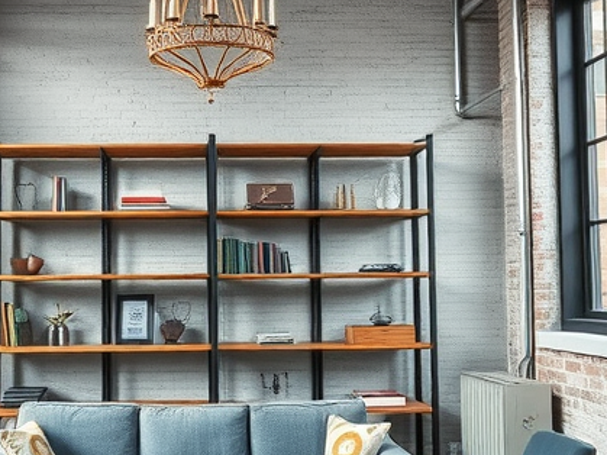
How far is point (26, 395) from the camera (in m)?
6.523
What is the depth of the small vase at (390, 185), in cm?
677.7
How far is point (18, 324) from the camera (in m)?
6.621
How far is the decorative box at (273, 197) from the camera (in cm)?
673.8
